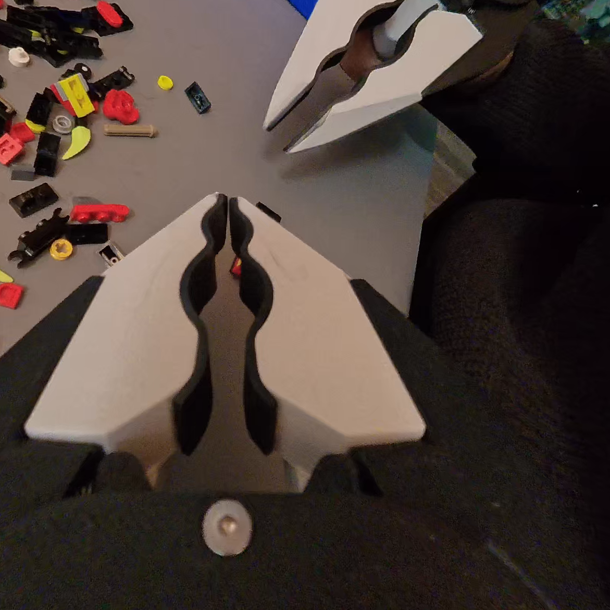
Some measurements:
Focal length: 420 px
From this vantage point, how far off is the point at x=49, y=202? Answer in a sentence.
Along the camera's viewing axis, the point at x=49, y=202 is 14.5 cm out.

am i right that the point at x=222, y=220 is further from camera than the point at x=352, y=114
nope

At what distance from the camera does the point at x=129, y=448 appear? Answer in a sentence.
The point at x=129, y=448 lies at roughly 6.5 cm from the camera.

